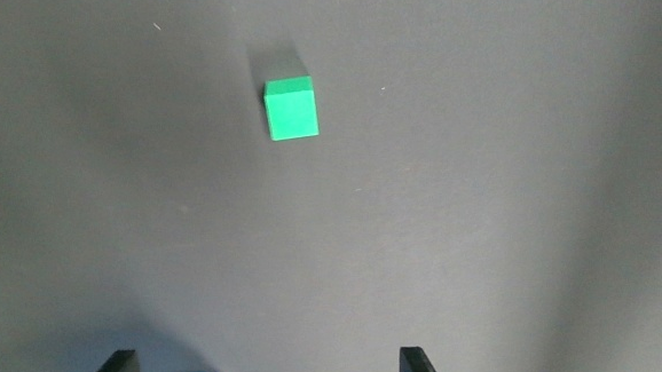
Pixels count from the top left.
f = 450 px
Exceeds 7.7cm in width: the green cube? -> no
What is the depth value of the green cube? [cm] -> about 32.2cm
